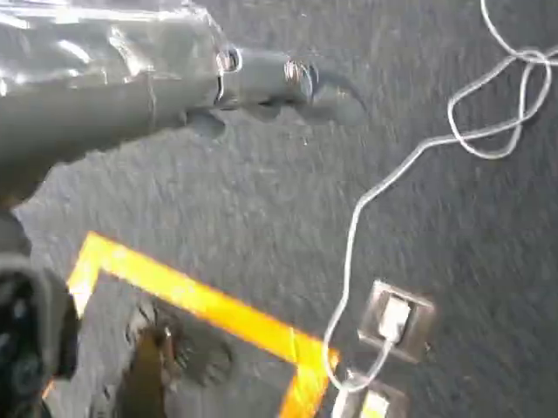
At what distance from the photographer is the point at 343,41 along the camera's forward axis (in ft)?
3.02

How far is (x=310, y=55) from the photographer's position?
926mm

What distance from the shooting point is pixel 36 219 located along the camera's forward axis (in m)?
0.92

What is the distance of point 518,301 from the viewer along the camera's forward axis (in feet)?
2.63

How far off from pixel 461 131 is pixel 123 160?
81.0 centimetres

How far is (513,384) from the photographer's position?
78.4 centimetres

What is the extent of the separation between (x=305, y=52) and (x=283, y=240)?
470 mm

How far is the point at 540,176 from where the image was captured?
2.682ft

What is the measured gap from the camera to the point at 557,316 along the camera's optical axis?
0.79 metres

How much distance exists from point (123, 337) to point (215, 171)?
45.8 cm

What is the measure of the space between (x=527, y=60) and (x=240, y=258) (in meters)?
0.79

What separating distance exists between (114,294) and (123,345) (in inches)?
4.81

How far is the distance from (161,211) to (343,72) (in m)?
0.56

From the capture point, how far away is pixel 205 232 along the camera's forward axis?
0.89m

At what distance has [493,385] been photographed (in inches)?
31.12

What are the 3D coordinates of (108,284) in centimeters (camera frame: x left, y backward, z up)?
(41.8, -90.7, -18.5)

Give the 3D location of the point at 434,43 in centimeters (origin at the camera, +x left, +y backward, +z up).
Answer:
(-37.6, -90.1, 40.1)

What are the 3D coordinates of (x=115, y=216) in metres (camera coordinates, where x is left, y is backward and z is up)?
(0.401, -0.909, -0.018)
